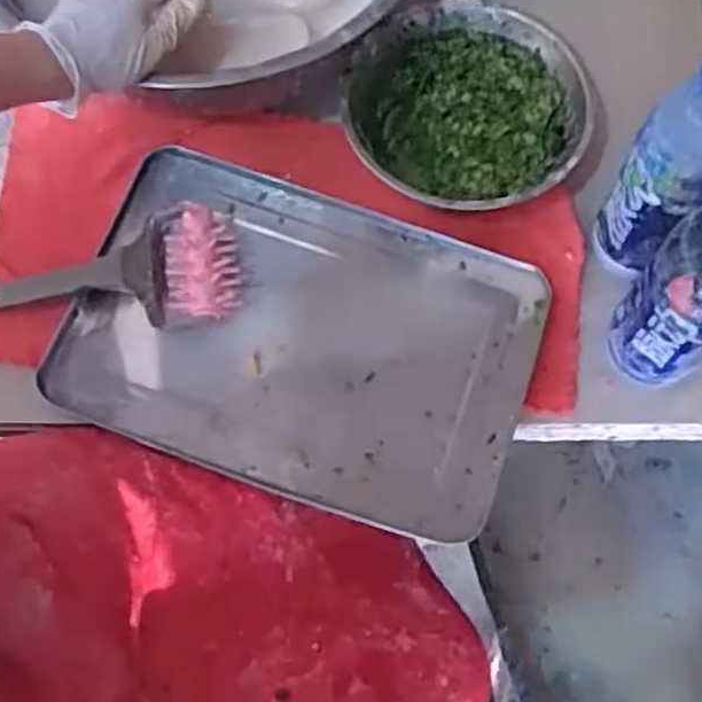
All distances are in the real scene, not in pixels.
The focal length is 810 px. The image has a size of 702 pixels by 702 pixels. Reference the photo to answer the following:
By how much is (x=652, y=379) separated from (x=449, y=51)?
12.22 inches

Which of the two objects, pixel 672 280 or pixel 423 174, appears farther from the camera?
pixel 423 174

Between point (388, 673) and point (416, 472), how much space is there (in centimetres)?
13.9

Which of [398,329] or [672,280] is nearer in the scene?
[672,280]

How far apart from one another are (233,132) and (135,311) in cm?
18.1

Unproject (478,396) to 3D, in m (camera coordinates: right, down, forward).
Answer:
(0.094, 0.033, 0.595)

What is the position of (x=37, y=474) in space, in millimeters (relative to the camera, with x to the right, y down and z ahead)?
(-212, 83, 545)

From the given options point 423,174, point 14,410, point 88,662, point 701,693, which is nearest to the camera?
point 88,662

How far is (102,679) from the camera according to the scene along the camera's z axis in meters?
0.482

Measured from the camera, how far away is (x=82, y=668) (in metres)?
0.482

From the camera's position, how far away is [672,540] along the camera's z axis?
0.842 m

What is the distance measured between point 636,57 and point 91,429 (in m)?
0.789

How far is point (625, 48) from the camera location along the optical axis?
3.242 ft

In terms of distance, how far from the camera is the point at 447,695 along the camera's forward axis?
0.560 m

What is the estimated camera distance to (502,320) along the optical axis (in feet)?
2.040

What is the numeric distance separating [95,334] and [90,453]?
10.1 centimetres

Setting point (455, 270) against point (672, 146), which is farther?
point (455, 270)

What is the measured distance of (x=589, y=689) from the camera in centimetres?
79.0

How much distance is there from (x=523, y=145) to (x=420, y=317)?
156 millimetres

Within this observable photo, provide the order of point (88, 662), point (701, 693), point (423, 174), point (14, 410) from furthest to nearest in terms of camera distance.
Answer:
point (701, 693)
point (423, 174)
point (14, 410)
point (88, 662)

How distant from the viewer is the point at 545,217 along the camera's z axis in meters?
0.667

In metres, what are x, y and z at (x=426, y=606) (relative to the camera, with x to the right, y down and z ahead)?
(0.056, 0.192, 0.606)

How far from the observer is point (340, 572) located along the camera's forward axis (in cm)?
62.1
